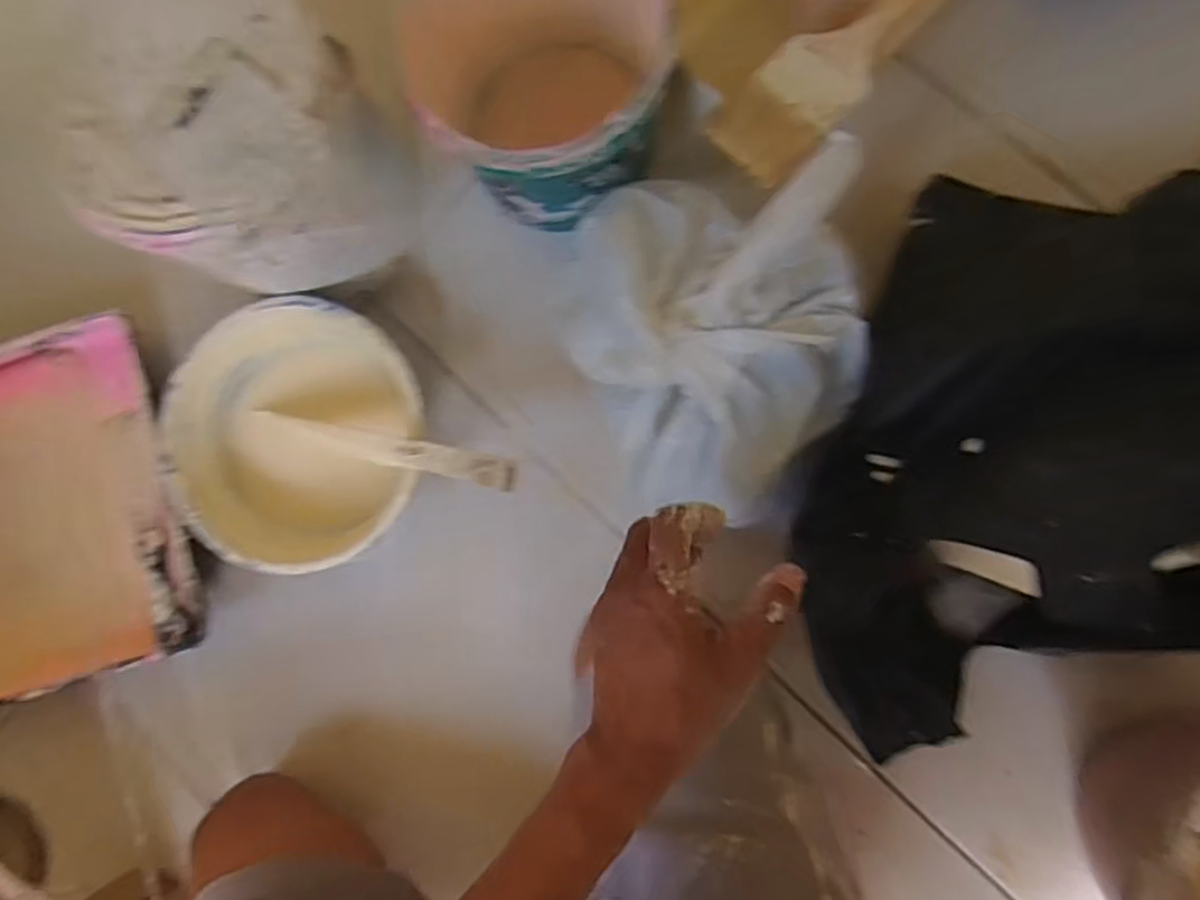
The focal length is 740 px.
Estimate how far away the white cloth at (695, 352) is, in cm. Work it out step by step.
Opposite edges: (858, 139), (645, 505)
True span ~ 26.7 cm
Apparent span = sqrt((858 - 645)**2 + (505 - 139)**2) = 423 px
Depth = focal length * true span / apparent span = 740 * 26.7 / 423 = 46.7 cm
